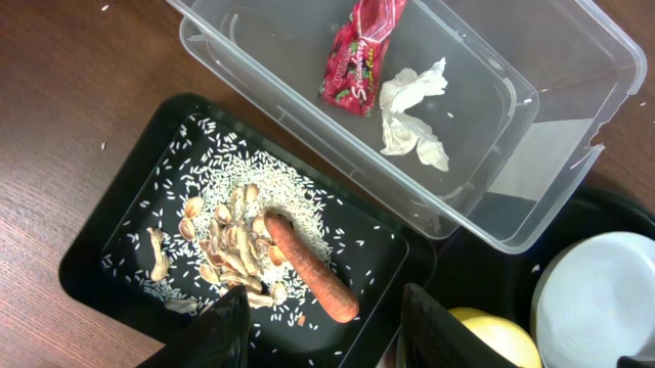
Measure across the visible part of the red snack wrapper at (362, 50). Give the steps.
True size ≈ 4.8 cm
Edge pixels: (333, 42), (383, 57)
Apparent size = √((383 − 333)² + (57 − 42)²) = 52 px
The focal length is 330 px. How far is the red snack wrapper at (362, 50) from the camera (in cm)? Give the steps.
Distance = focal length × true size ÷ apparent size = 330 × 4.8 ÷ 52 = 30.5 cm
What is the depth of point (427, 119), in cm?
33.1
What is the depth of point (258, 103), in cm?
30.2
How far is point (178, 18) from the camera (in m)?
0.291
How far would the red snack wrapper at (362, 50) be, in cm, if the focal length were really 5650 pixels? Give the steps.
Distance = focal length × true size ÷ apparent size = 5650 × 4.8 ÷ 52 = 521.5 cm
